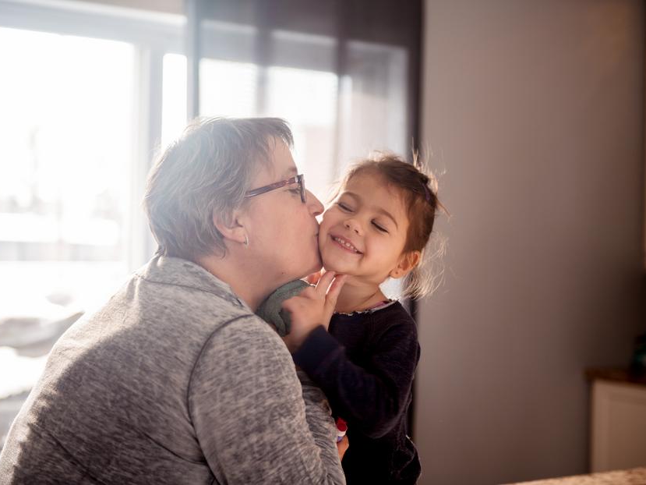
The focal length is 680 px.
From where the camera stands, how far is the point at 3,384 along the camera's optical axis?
8.98 feet

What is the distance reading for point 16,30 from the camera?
2901 mm

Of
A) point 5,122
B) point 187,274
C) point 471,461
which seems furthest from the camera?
point 471,461

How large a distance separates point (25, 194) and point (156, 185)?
197 cm

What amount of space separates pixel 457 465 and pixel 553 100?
198cm

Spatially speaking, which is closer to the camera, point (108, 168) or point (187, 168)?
point (187, 168)

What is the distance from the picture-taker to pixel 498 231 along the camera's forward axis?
3.52 meters

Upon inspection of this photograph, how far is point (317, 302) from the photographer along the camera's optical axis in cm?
129

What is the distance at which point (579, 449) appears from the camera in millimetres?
3761

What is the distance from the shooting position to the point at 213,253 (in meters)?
1.22

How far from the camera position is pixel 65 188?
2.98 metres

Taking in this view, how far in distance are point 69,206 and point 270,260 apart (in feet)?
6.56

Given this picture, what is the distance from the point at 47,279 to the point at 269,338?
227 centimetres

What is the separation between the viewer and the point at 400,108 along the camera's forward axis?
10.6ft

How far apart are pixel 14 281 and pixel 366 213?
76.8 inches

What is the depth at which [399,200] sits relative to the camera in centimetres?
166

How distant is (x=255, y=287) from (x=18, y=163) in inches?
80.4

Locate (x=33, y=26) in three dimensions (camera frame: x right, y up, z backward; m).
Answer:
(-1.25, 0.93, -2.92)

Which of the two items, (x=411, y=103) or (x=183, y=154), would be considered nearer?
(x=183, y=154)

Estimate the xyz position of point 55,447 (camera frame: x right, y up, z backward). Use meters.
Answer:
(-0.40, -0.30, -1.01)

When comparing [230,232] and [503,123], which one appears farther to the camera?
[503,123]

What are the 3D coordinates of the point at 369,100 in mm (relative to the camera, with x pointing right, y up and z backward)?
(217, 661, -3171)

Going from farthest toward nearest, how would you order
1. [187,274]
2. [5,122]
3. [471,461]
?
[471,461]
[5,122]
[187,274]
